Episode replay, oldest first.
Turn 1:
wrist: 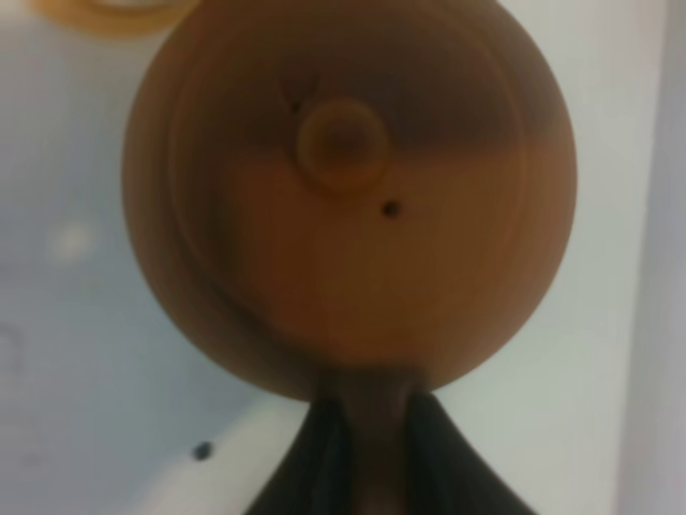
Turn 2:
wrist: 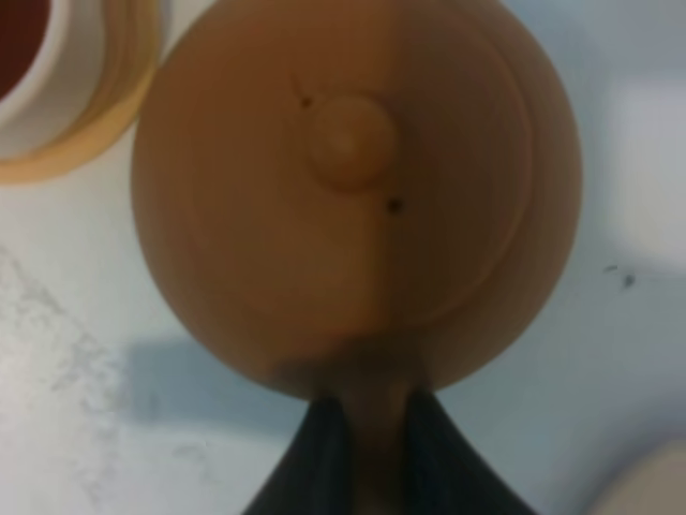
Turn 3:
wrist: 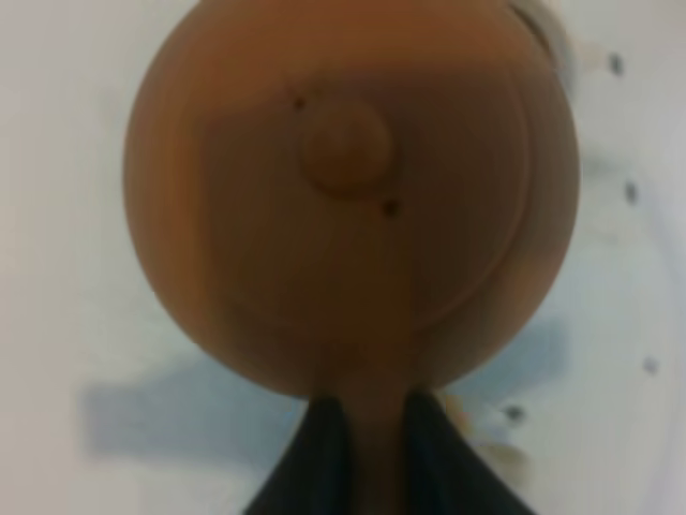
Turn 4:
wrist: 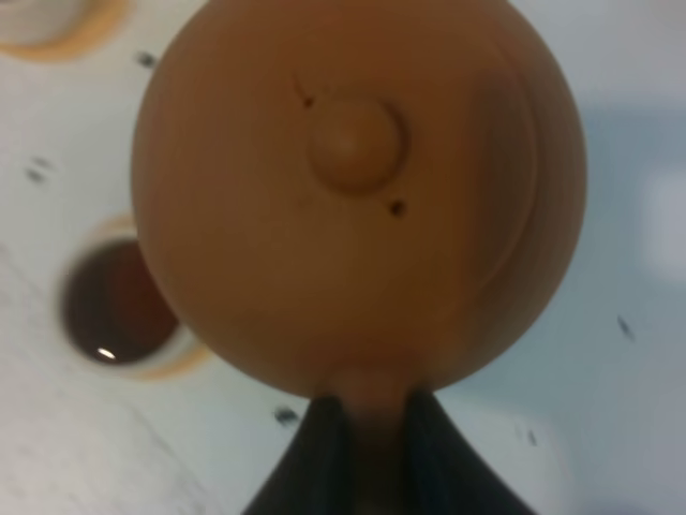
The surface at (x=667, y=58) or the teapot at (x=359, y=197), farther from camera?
I'd go with the surface at (x=667, y=58).

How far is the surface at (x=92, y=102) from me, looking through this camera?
It's about 284 mm away.

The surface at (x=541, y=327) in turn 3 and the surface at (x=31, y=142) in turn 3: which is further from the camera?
The surface at (x=541, y=327) in turn 3 is deeper.

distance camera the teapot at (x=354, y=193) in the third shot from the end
136 mm or so.

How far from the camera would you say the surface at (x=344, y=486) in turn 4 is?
Depth: 99 mm.

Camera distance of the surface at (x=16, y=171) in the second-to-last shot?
The depth is 195 mm.

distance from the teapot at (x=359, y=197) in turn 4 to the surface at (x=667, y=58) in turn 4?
Roughly 249 mm.

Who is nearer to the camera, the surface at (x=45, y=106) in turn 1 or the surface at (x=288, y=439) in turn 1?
The nearer one is the surface at (x=45, y=106) in turn 1.

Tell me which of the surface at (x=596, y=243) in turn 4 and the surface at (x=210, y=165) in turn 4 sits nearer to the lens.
I'd say the surface at (x=210, y=165) in turn 4.

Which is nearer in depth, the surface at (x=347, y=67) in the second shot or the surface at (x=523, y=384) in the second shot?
The surface at (x=347, y=67) in the second shot, it seems.

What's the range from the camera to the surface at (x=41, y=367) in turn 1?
The depth is 175 mm.

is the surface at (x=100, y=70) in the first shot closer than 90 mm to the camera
No.

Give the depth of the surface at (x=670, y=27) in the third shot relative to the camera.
The surface at (x=670, y=27) in the third shot sits about 299 mm away.

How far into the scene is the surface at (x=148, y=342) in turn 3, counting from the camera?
214 mm from the camera.

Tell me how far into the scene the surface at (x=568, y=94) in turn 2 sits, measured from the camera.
The depth is 182 mm.

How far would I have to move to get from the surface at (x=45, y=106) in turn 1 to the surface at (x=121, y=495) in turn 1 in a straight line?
Approximately 117 mm.

